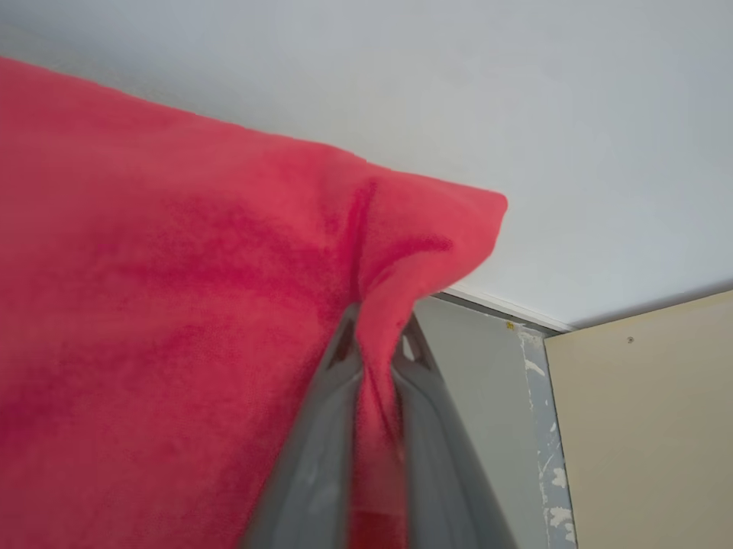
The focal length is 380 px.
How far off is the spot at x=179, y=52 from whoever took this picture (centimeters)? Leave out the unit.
34.5

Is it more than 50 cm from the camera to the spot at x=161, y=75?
no

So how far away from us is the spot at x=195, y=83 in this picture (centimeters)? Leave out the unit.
37.1

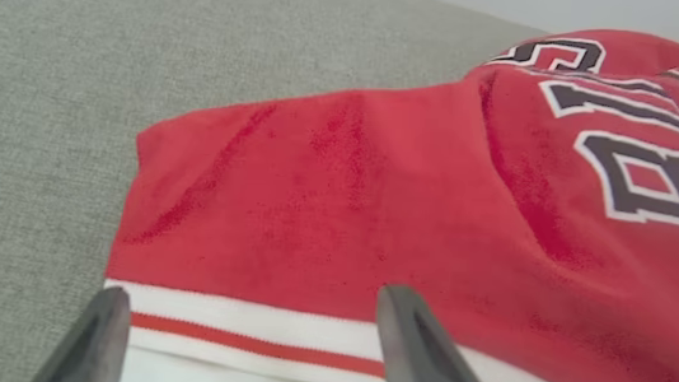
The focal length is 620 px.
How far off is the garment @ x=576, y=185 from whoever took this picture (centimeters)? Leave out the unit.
17.0

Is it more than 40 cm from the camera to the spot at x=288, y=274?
no

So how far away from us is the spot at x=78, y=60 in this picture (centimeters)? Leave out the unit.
22.6

